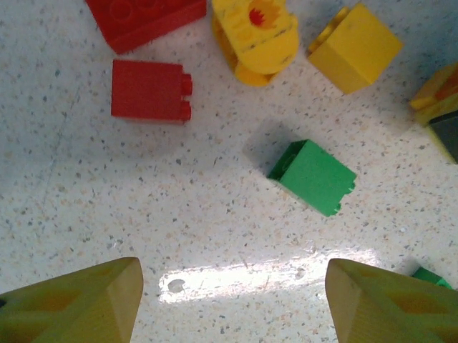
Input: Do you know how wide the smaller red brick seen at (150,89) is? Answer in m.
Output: 0.032 metres or so.
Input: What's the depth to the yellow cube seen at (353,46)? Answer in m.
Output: Somewhere near 0.163 metres.
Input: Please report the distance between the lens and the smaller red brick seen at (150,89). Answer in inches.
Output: The smaller red brick seen at (150,89) sits about 6.1 inches away.
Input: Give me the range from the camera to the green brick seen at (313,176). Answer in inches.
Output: Roughly 6.5 inches from the viewpoint.
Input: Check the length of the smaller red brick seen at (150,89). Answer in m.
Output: It's about 0.045 metres long.
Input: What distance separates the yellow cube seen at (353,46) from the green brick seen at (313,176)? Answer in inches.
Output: About 3.2 inches.
